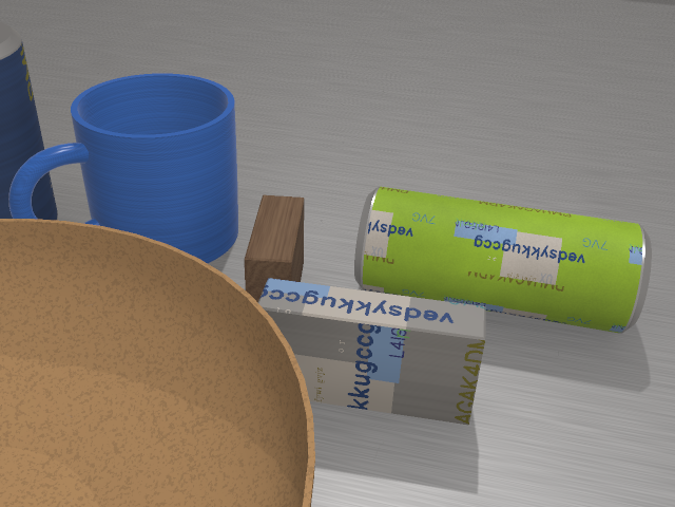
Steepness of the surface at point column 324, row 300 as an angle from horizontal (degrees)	0
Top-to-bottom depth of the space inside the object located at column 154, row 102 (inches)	3.0
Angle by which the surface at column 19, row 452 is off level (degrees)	2
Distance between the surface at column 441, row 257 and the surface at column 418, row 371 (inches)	2.7
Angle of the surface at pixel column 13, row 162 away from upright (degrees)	0
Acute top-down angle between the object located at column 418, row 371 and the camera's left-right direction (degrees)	10
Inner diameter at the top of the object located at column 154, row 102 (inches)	2.9
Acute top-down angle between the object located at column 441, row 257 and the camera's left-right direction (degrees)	13
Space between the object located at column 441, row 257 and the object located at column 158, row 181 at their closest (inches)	2.9
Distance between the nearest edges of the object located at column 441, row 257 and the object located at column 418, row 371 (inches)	1.7
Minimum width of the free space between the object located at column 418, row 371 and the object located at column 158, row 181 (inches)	3.3
